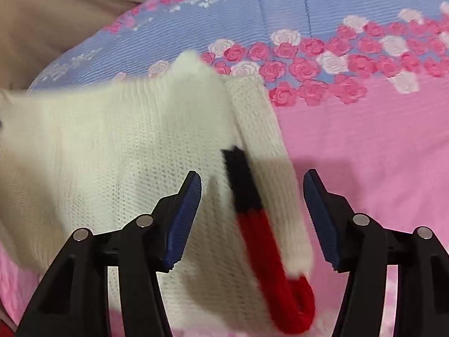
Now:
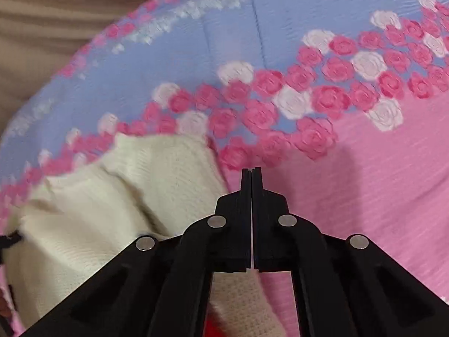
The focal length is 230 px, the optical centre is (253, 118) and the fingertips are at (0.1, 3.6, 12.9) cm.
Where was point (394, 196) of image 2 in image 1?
[410, 142]
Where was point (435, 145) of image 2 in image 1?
[444, 112]
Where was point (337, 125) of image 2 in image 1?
[366, 82]
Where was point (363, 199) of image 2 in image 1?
[384, 139]
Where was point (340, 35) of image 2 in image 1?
[373, 21]
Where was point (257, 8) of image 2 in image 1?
out of view
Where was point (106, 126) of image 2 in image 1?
[156, 71]
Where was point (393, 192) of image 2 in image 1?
[408, 139]
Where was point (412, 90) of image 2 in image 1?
[427, 69]
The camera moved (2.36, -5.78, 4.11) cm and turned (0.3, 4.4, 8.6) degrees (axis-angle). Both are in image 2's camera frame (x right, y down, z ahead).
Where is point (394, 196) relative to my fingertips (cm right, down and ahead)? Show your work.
Match in image 1: (410, 142)
Lens distortion: too large to triangulate
Estimated depth ~ 14.5 cm
Right of the camera ~ 10.9 cm
Down from the camera ~ 6.0 cm
From the fingertips = (right, down, depth) - fingertips = (10.9, 6.0, 14.5) - (0.1, 3.6, 12.9) = (10.8, 2.4, 1.6) cm
Would the fingertips close on that exact spot? no
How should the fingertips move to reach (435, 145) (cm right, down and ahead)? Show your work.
Match in image 1: (444, 112)
Lens distortion: too large to triangulate
Estimated depth ~ 15.2 cm
Right of the camera ~ 15.7 cm
Down from the camera ~ 2.3 cm
From the fingertips = (right, down, depth) - fingertips = (15.7, 2.3, 15.2) - (0.1, 3.6, 12.9) = (15.6, -1.3, 2.3) cm
Would the fingertips close on that exact spot? no
